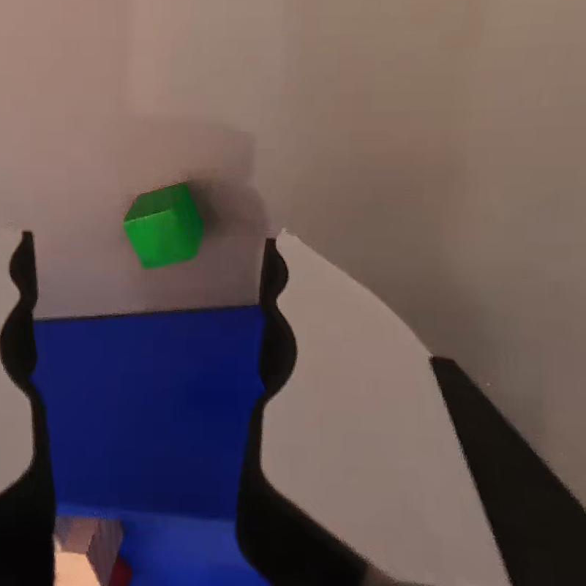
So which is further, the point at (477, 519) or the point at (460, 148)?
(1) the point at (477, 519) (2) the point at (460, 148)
(2)
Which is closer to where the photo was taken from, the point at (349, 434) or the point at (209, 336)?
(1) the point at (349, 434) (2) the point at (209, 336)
(1)
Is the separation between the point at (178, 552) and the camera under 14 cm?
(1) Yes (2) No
(2)
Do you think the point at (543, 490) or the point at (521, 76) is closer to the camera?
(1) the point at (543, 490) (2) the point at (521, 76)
(1)
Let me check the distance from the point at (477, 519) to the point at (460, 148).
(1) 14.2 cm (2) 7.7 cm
(1)
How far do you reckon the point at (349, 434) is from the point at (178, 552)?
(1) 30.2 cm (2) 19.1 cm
(1)
